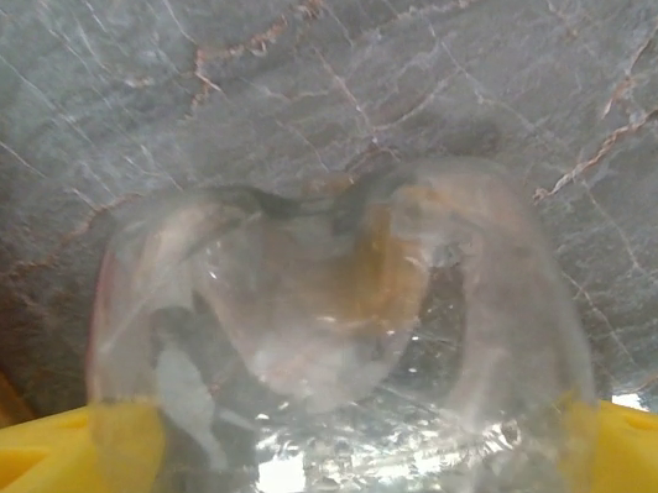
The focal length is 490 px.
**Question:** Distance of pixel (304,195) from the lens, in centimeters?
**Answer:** 11.1cm

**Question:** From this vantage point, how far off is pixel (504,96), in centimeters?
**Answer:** 9.9cm

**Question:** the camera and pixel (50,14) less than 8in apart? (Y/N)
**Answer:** Y

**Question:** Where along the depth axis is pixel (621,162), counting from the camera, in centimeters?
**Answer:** 9.6cm

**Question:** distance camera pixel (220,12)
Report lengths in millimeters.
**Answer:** 108mm

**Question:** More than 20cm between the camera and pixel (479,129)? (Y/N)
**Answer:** N

